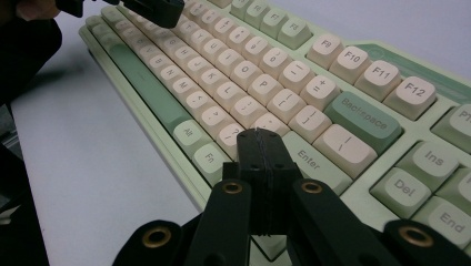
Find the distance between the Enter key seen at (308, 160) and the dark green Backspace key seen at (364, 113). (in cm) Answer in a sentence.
The Enter key seen at (308, 160) and the dark green Backspace key seen at (364, 113) are 3.9cm apart.

